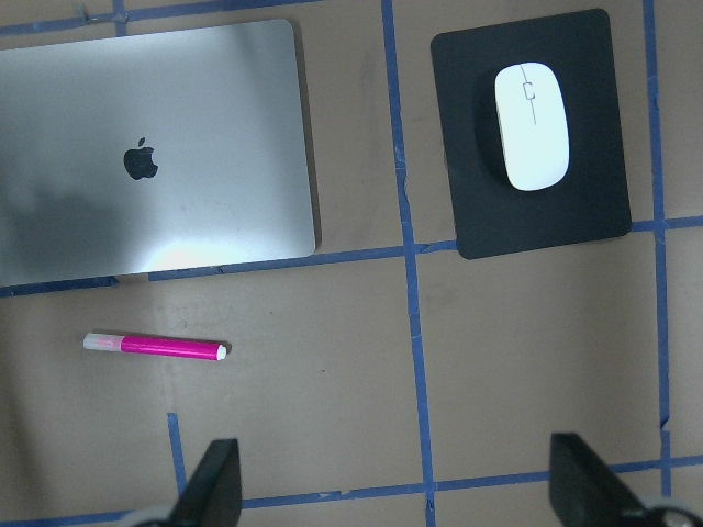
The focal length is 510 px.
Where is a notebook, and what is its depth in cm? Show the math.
Pixel: (166, 220)
Edges: (138, 35), (161, 271)
Size in pixels = √((161 − 138)² + (271 − 35)²) = 237 px
Physical size ≈ 21.4 cm
Distance from the camera = focal length × physical size ÷ size in pixels = 510 × 21.4 ÷ 237 = 46.1 cm
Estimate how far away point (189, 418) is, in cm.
50.2
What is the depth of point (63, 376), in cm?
49.7
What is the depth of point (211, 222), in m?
0.474
